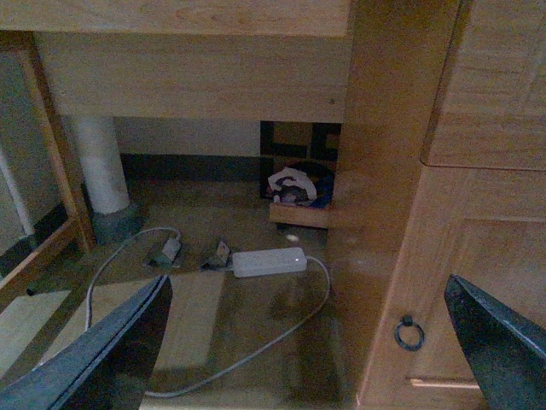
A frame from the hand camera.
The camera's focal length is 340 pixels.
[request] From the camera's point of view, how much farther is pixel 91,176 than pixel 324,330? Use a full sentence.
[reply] The offset in depth of pixel 91,176 relative to pixel 324,330 is 14.8 centimetres.
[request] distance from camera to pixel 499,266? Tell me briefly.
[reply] The z-distance from the camera to pixel 499,266 is 44.5 centimetres.
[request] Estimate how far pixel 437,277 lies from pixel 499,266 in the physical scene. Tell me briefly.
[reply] The distance of pixel 499,266 from pixel 437,277 is about 8.2 centimetres.
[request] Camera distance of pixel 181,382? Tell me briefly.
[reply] The z-distance from the camera to pixel 181,382 is 70.4 centimetres.
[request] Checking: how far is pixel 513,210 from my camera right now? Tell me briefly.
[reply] The range from the camera to pixel 513,210 is 40.3 centimetres.
